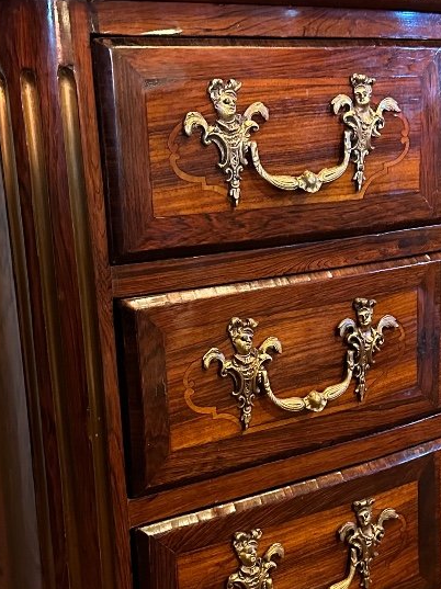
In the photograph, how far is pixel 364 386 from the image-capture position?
962 millimetres

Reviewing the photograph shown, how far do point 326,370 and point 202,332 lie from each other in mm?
161

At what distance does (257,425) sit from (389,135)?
33cm

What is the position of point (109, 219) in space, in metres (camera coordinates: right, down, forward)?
(-0.09, -0.06, 0.78)

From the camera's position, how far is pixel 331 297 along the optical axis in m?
0.92

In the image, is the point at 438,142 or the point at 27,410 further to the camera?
the point at 438,142

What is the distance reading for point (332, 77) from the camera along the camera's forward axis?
0.90 meters

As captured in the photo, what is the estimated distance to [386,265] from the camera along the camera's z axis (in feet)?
3.20

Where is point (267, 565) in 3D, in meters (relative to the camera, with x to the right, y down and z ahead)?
(0.05, 0.27, 0.91)

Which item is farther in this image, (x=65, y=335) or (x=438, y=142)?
(x=438, y=142)

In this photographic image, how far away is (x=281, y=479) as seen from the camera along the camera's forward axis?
918mm

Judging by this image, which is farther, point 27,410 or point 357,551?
point 357,551

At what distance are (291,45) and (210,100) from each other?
108 mm

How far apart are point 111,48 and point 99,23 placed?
0.02 m

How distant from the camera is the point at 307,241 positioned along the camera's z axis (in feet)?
2.98

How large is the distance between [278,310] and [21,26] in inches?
13.5

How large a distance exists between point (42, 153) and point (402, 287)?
0.42 meters

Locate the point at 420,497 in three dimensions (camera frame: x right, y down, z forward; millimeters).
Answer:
(231, 234, 1043)

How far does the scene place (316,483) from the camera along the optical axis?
943 millimetres

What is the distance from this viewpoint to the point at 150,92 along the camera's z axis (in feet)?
2.58

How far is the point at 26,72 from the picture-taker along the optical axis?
2.45 feet
